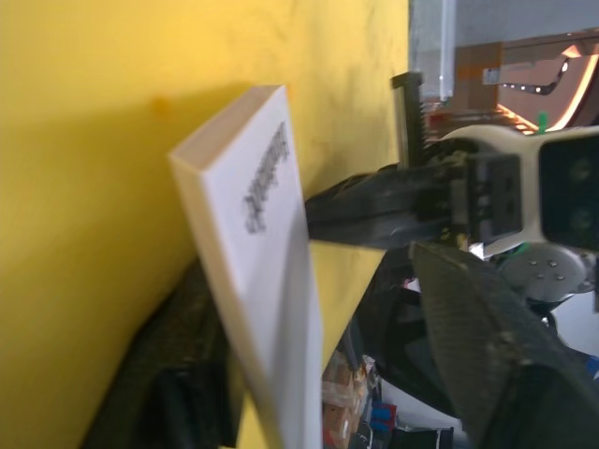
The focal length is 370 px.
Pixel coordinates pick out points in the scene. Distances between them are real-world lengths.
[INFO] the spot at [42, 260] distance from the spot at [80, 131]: 21mm
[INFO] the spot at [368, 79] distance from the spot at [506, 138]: 92mm
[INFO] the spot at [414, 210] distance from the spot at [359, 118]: 82mm
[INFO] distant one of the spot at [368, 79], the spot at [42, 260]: the spot at [368, 79]
